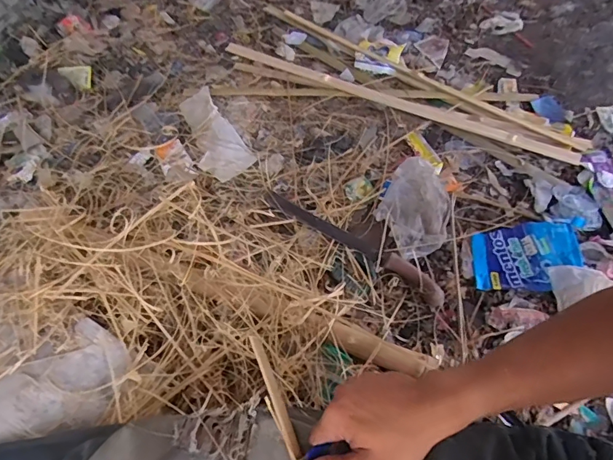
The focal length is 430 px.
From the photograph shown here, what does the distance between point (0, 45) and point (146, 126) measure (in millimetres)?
519

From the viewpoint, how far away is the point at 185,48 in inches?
47.74

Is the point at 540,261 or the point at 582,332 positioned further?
the point at 540,261

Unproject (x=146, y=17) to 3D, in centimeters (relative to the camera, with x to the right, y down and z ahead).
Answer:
(-48.7, -64.5, 130.8)

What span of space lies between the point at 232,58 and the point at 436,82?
21.43 inches

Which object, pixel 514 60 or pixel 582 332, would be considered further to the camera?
pixel 514 60

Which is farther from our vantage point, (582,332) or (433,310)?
(433,310)

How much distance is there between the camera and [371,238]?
874 mm

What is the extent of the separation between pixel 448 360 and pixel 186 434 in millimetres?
474

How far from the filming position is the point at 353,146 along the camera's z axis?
3.426ft

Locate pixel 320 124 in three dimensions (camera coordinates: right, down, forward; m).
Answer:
(0.033, -0.255, 1.042)

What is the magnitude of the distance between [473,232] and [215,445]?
0.66 metres

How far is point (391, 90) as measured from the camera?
1.09 meters

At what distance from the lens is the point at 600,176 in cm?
94.0

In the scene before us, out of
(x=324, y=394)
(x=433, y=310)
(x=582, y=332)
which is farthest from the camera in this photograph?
(x=433, y=310)

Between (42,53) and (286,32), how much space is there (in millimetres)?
648

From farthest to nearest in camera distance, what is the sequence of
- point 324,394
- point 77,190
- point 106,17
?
1. point 106,17
2. point 77,190
3. point 324,394

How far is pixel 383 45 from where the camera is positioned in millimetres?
1171

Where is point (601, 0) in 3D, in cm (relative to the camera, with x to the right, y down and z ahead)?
(86.3, -67.1, 126.0)

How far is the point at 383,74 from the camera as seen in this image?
1.12 meters

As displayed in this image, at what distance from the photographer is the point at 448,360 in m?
0.73

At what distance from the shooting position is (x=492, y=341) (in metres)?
0.76

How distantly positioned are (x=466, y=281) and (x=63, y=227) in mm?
726
